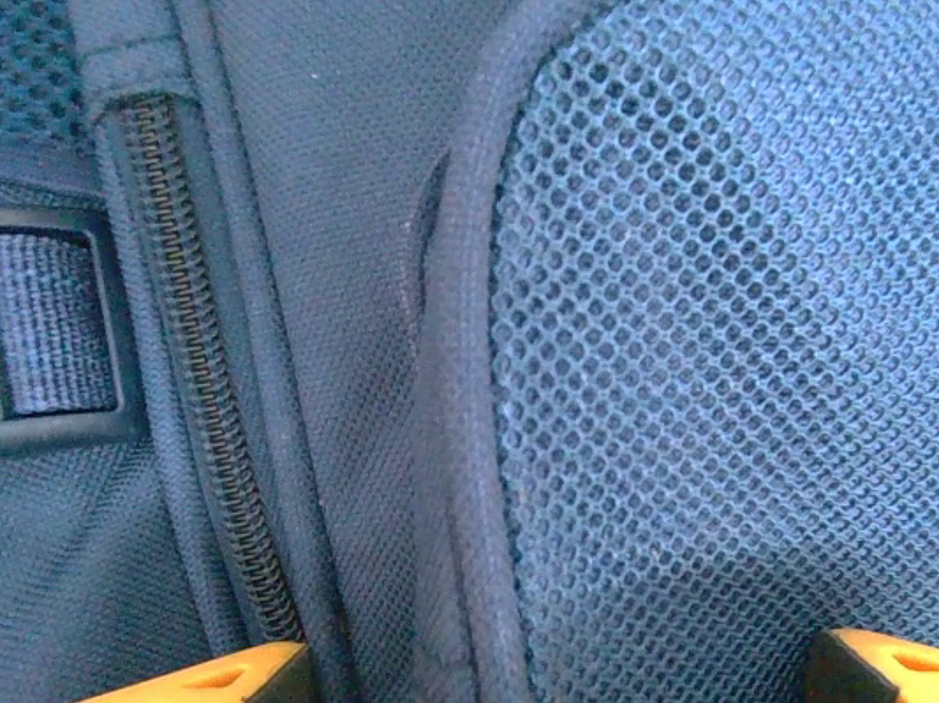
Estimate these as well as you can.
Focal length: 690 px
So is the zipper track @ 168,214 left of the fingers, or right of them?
Left.
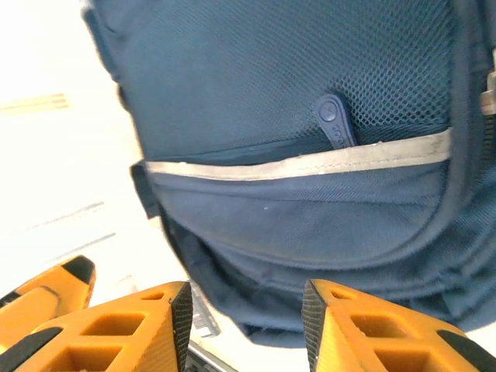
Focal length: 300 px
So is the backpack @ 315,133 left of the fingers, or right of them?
Right.
